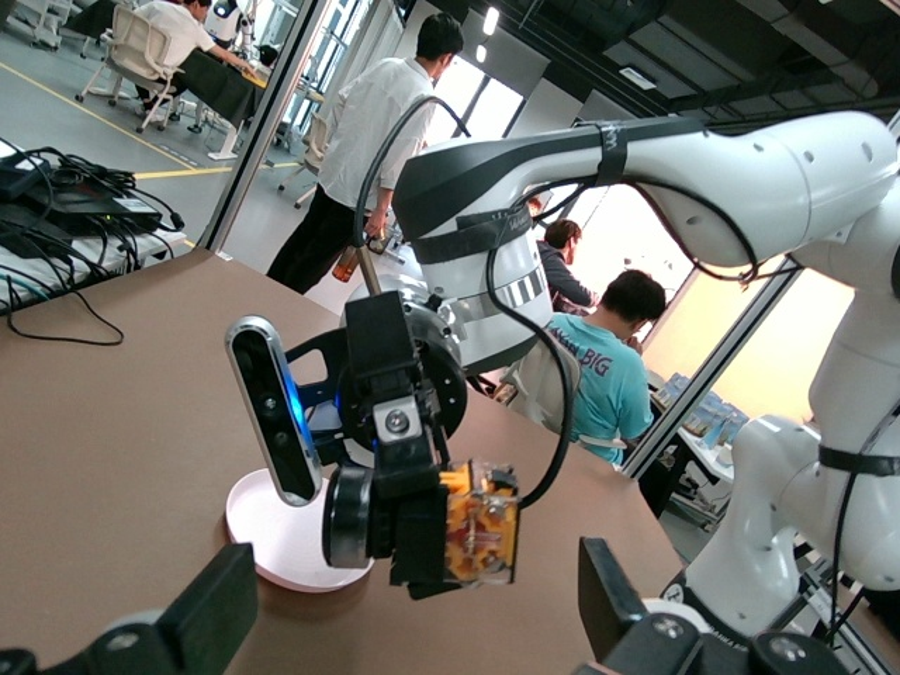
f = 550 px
[request] The switch at pixel (x=478, y=528) sits on which side of the fingers, left or right?
A) right B) left
[reply] A
